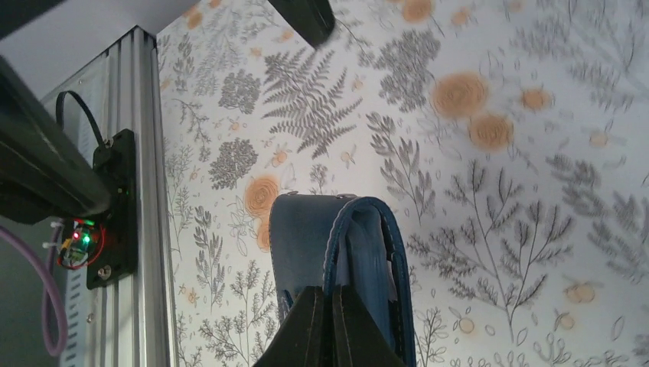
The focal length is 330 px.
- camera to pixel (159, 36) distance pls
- 0.501 metres.
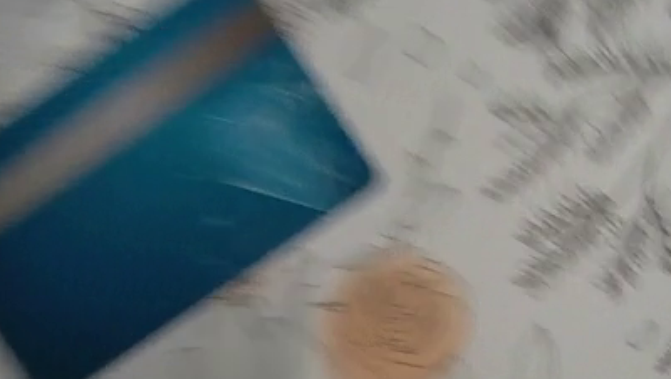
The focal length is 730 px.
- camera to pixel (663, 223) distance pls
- 0.154 metres.
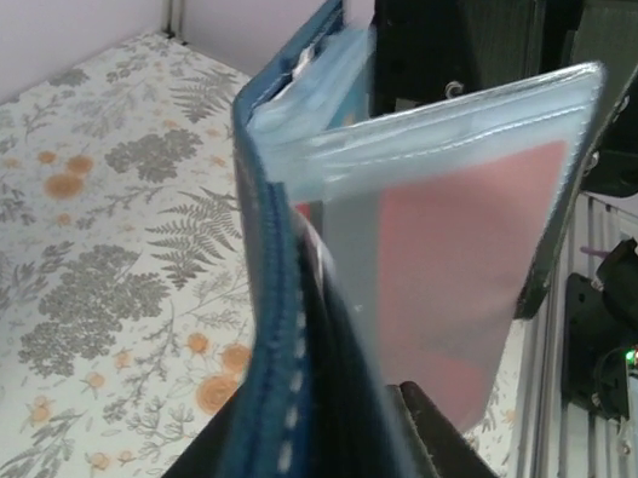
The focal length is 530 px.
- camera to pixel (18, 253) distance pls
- 0.514 metres.
